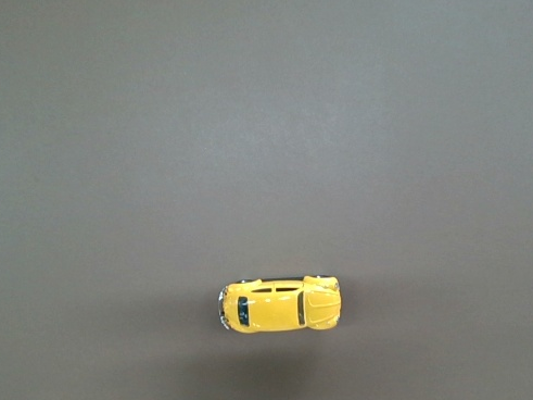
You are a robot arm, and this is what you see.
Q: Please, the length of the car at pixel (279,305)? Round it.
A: around 11 cm
